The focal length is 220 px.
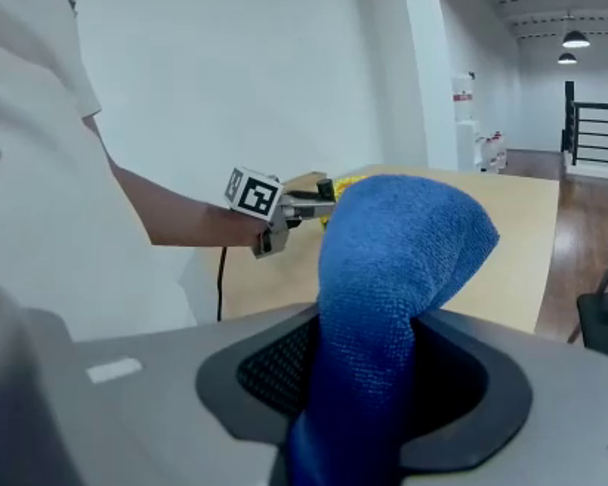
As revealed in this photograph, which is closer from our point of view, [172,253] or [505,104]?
[172,253]

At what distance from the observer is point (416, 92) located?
3.264ft

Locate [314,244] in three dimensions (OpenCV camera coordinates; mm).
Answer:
(29, 5, 647)

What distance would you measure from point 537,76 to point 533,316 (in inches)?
233.76

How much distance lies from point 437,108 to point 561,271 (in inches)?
56.68

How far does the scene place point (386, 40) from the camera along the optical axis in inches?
37.04

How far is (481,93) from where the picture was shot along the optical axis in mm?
1863

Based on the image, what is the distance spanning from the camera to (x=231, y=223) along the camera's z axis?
0.387 m

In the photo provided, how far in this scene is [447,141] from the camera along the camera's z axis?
49.41 inches

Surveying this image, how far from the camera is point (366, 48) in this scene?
0.960m

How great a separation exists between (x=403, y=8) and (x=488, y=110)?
2.495 m

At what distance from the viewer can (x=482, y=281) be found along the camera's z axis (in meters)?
0.332

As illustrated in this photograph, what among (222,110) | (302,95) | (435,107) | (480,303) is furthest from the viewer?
(435,107)

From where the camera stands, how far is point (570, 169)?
1.463 m

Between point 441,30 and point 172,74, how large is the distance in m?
1.678

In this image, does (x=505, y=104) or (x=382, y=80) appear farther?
(x=505, y=104)

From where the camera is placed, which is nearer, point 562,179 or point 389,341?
point 389,341

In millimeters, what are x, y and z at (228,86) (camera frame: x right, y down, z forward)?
(-333, -596, 765)

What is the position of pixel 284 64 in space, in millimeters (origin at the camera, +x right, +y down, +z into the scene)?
(-130, -783, 822)

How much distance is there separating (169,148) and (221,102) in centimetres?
26.2

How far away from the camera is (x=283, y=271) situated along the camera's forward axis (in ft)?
1.904

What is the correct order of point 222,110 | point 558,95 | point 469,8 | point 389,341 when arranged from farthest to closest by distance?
1. point 558,95
2. point 469,8
3. point 222,110
4. point 389,341

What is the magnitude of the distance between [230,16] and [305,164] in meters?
0.741
